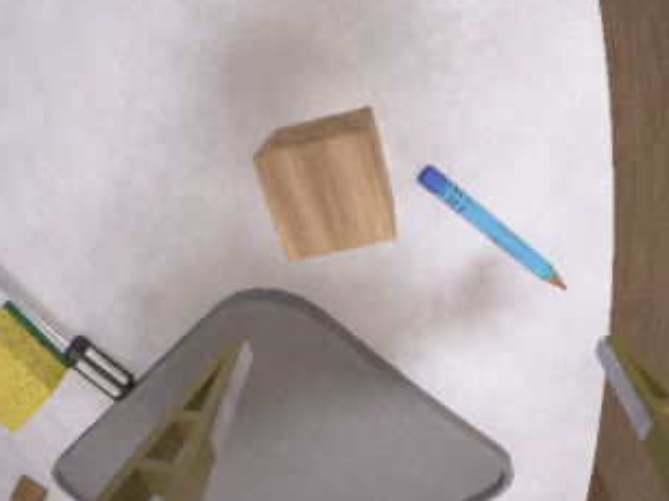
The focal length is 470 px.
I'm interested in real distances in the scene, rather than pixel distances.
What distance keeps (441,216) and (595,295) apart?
9.1 centimetres

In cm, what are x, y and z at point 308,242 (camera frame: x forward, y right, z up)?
(15.7, -0.9, 0.3)

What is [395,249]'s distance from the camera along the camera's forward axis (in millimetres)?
199

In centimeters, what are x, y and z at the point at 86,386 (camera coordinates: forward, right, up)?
(26.5, -15.9, -8.9)

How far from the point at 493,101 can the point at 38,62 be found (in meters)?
0.198

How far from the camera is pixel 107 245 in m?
0.212

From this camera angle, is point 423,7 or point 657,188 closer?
point 423,7

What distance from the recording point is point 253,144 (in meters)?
0.182

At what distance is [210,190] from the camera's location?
7.62 inches

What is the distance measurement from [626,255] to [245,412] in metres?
0.750

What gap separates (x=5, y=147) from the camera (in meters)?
0.193

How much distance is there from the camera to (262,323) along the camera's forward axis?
221 mm

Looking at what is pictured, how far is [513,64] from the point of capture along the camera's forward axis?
0.517 feet

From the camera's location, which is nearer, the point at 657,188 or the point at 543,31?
the point at 543,31

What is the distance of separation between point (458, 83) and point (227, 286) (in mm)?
135

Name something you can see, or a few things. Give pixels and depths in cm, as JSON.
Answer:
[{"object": "screwdriver", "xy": [77, 351], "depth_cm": 22.8}, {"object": "block", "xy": [29, 497], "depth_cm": 33.3}, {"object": "sponge", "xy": [11, 367], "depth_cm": 22.3}, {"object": "tray", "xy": [299, 445], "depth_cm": 26.4}, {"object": "cube", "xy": [327, 184], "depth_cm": 14.7}, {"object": "pencil", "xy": [487, 225], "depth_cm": 18.1}]

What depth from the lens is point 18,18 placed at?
0.162 metres
